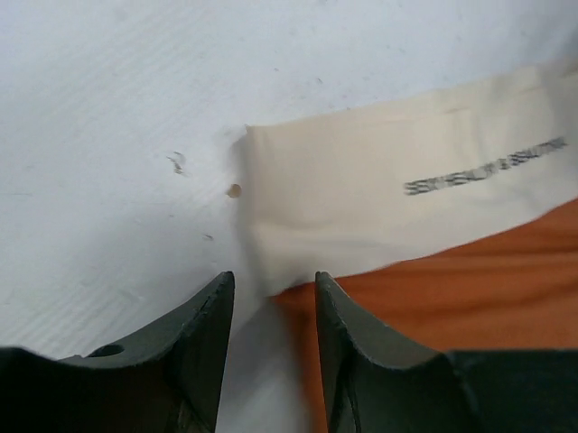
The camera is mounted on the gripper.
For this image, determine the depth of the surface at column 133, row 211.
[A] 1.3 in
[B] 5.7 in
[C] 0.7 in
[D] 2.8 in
[B] 5.7 in
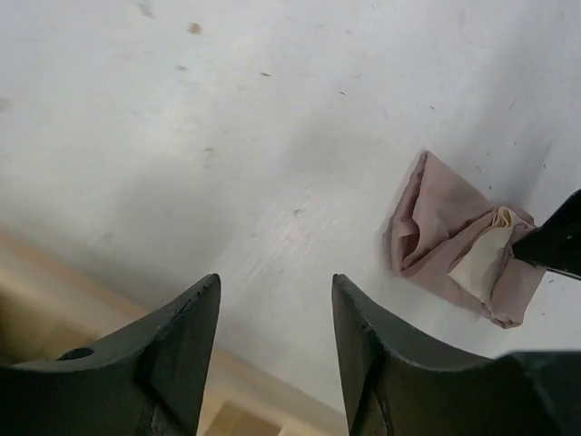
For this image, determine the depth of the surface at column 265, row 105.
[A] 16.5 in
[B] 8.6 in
[B] 8.6 in
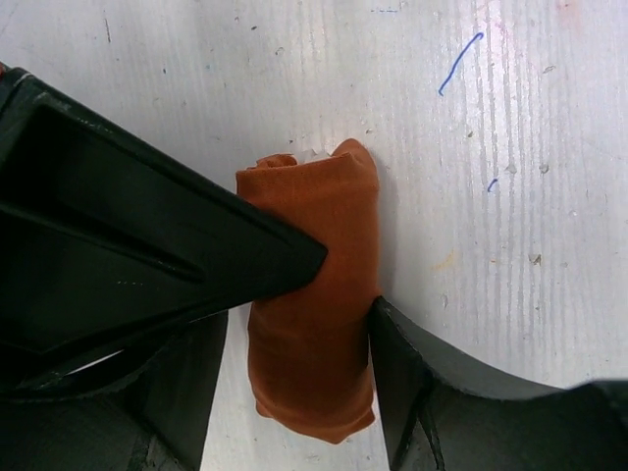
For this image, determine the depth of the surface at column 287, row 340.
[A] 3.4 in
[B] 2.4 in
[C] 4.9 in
[C] 4.9 in
